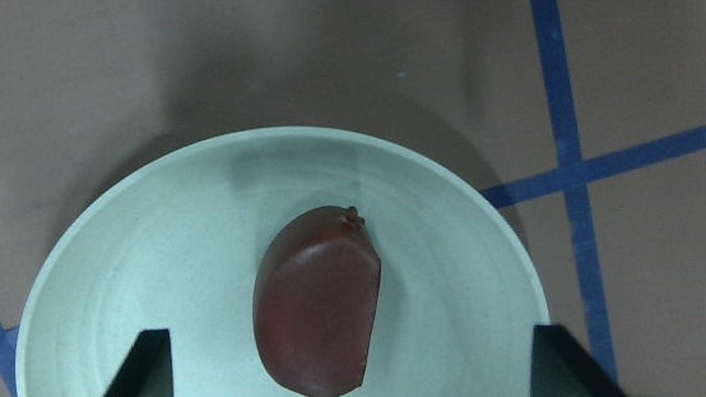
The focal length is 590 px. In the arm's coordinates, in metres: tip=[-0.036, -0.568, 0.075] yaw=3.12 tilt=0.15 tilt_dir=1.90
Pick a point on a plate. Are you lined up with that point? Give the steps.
Plate: pixel (163, 253)
Spot straight below the gripper: (333, 276)
Error right in the image ≈ -0.062 m
Error up in the image ≈ -0.006 m (measured in the arm's xy plane; from this camera angle, the point appears above the landing spot)
Image right, in the arm's axes = (cos(yaw), sin(yaw)) = (cos(3.12), sin(3.12)) = (-1.000, 0.022)
Image up, in the arm's axes = (-sin(yaw), cos(yaw)) = (-0.022, -1.000)
Move = error right * image right + error up * image up = -0.062 * (-1.000, 0.022) + (-0.006) * (-0.022, -1.000) = (0.062, 0.005) m
Target = tip + move = (-0.036, -0.568) + (0.062, 0.005) = (0.026, -0.563) m
Length of the move = sqrt(0.062^2 + 0.005^2) = 0.062 m
Lined up (within 0.02 m)? 0.062 >= 0.02, so no
